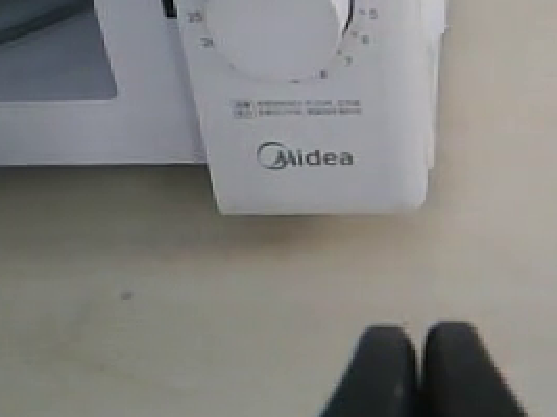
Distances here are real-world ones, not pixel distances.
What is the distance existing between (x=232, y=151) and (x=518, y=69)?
0.17m

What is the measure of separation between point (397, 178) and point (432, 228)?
35 millimetres

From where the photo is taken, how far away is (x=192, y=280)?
1.312ft

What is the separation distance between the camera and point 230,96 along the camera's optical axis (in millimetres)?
364

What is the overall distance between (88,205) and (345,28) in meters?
0.17

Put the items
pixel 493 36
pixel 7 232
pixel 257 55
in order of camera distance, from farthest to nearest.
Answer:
pixel 493 36 → pixel 7 232 → pixel 257 55

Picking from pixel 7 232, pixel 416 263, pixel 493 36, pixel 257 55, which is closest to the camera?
pixel 257 55

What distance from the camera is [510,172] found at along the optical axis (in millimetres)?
422

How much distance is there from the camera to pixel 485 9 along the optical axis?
21.08 inches

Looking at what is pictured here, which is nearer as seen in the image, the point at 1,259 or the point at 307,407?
the point at 307,407

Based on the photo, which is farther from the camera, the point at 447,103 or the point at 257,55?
the point at 447,103

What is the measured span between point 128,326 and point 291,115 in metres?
0.10

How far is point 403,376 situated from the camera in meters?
0.10

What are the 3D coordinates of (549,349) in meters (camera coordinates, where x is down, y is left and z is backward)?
(0.048, -0.091, -0.343)

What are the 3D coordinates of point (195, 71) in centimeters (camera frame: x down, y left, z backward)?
(-4.7, 2.9, -36.1)

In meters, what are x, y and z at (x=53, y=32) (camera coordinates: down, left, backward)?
(-0.079, 0.099, -0.470)

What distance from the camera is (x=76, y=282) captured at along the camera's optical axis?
0.41 meters

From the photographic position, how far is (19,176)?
0.47 meters

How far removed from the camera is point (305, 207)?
0.39m

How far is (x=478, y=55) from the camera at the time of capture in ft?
1.64

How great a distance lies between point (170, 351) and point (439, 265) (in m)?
0.10

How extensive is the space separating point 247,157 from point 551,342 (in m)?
0.13
